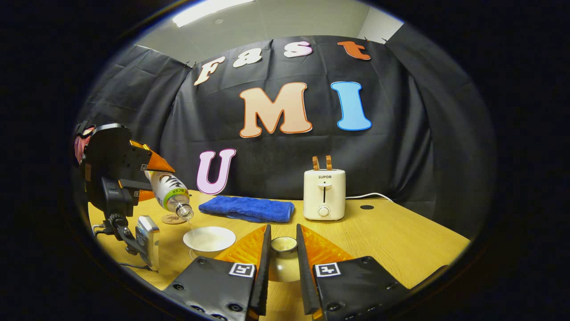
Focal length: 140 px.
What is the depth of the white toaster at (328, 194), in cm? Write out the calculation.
True size ≈ 12.4 cm
Edge pixels: (303, 194), (345, 194)
Size in pixels = 345 - 303 = 42 px
Depth = focal length × true size / size in pixels = 140 × 12.4 / 42 = 41.3 cm
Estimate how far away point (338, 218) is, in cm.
37.3
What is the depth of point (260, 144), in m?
0.74
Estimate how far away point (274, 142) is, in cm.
71.8
